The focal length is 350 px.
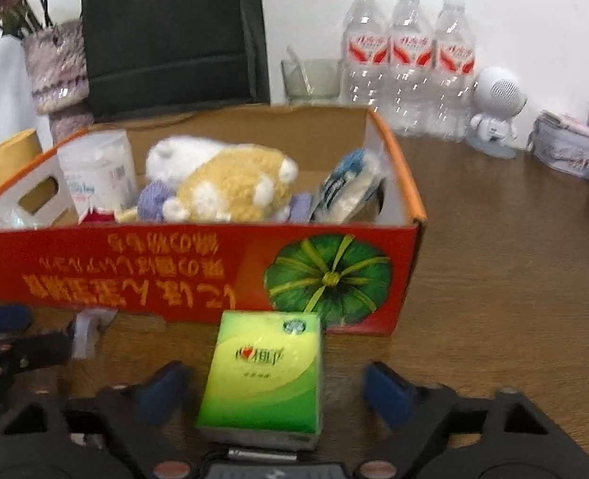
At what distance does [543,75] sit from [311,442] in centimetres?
62.2

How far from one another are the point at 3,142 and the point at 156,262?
21.55 inches

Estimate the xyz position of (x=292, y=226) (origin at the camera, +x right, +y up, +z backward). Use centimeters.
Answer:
(-0.1, 0.6, -14.5)

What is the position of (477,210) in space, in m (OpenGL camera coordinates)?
(0.176, 0.032, -0.306)

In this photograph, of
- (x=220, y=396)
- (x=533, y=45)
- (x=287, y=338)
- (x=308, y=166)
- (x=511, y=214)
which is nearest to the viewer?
(x=220, y=396)

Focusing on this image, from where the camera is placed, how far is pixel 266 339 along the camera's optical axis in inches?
6.21

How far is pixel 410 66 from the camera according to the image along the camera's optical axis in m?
0.43

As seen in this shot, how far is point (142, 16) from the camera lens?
375mm

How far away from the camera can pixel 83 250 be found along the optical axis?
16.3 cm

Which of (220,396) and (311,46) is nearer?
(220,396)

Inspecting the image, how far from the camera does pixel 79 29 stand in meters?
0.41

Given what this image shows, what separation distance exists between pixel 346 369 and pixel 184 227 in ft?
0.34

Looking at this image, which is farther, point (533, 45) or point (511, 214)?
point (533, 45)

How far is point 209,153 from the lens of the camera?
247 mm

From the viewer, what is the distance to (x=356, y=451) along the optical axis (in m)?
0.13

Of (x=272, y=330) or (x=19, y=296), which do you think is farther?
(x=19, y=296)

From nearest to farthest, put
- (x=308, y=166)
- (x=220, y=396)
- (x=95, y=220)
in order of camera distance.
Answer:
(x=220, y=396) → (x=95, y=220) → (x=308, y=166)

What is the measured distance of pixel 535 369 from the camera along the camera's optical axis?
0.510 ft

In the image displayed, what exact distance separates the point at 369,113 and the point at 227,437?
0.30 meters

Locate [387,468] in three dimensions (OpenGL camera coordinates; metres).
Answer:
(0.018, -0.041, -0.053)

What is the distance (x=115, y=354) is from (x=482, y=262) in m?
0.26

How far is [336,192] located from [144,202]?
0.443 feet

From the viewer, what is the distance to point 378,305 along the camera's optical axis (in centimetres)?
16.8
